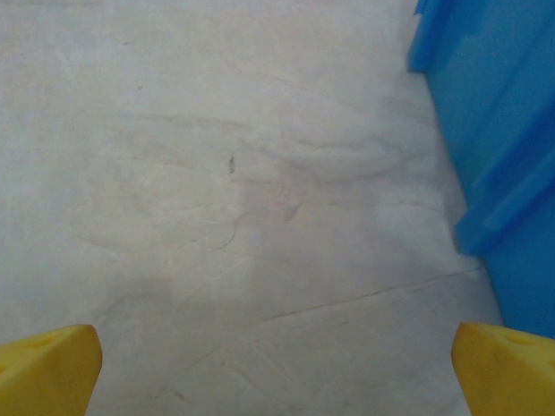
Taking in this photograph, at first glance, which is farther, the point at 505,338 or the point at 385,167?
the point at 385,167

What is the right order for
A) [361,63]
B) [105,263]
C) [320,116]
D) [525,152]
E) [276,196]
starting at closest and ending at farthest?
[525,152]
[105,263]
[276,196]
[320,116]
[361,63]

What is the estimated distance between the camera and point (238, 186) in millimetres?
175

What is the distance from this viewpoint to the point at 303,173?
0.599 feet

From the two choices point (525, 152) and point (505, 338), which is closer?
point (505, 338)

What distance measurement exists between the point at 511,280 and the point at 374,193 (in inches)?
2.70

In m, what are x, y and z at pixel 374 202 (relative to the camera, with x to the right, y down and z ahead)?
(0.048, -0.003, 0.174)

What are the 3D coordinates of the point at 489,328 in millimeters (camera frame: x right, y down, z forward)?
(51, 29, 84)

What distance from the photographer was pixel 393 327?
0.455 ft

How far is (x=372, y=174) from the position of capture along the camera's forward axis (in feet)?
0.60

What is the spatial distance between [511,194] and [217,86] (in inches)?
6.68

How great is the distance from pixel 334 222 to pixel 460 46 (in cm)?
11.6

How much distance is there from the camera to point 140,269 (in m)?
0.15

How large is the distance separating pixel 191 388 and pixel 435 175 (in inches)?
6.03

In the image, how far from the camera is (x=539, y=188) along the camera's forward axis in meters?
0.11

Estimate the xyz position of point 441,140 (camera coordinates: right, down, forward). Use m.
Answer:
(0.094, -0.039, 0.201)

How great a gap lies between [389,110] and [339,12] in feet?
0.39

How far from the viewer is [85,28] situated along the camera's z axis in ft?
0.83

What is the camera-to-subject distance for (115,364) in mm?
126

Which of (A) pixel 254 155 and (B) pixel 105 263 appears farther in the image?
(A) pixel 254 155

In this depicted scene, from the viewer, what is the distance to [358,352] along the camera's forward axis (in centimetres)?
13.3

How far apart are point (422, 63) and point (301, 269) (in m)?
0.17

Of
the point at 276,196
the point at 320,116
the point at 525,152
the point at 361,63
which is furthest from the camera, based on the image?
the point at 361,63
